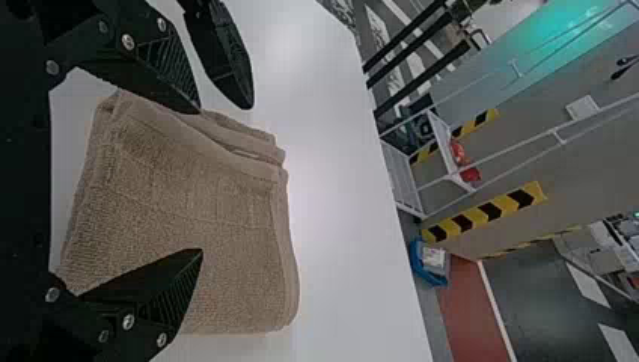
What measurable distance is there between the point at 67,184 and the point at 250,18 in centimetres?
40.3

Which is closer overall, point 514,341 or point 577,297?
point 514,341

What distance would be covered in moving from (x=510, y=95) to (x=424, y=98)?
72.6cm

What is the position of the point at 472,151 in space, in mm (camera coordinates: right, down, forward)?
(1020, -193, 2248)

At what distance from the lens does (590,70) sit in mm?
1851

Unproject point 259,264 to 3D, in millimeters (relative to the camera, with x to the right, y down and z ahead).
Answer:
(-58, 77, 295)

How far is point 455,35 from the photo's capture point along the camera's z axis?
25.441 feet

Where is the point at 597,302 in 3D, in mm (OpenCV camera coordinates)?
(4878, 2194, 5796)

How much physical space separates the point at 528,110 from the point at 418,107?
91.2 centimetres

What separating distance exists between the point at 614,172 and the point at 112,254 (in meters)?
2.24

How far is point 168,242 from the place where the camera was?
0.25 metres

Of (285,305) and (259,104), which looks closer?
(285,305)

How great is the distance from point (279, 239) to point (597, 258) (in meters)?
8.48

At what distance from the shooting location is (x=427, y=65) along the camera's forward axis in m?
5.14

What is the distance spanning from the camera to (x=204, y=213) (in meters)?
0.28

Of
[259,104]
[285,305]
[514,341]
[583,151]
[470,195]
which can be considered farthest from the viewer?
[514,341]

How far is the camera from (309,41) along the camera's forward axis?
2.103 feet

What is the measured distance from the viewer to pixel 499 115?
218.1 cm

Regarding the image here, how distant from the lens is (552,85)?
6.505 ft

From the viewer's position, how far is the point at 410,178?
97.24 inches

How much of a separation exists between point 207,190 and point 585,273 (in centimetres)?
820.4

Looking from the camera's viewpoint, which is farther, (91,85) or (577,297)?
(577,297)

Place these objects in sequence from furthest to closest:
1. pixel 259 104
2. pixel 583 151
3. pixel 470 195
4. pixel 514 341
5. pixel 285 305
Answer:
pixel 514 341 → pixel 470 195 → pixel 583 151 → pixel 259 104 → pixel 285 305
